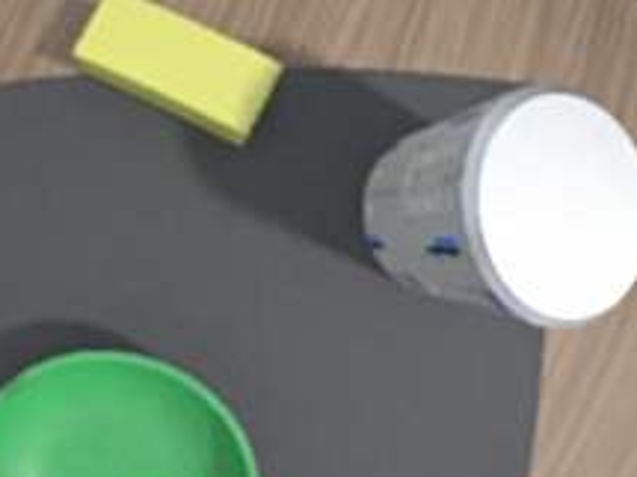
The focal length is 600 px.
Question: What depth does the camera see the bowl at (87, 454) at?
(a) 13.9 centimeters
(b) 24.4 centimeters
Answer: b

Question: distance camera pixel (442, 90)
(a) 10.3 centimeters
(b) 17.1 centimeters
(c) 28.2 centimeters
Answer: c

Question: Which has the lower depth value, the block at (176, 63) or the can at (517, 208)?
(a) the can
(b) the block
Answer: a

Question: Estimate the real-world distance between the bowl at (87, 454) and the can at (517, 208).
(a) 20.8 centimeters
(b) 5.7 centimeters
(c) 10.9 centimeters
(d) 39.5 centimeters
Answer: a

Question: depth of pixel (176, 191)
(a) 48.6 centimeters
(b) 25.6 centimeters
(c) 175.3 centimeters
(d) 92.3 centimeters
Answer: b

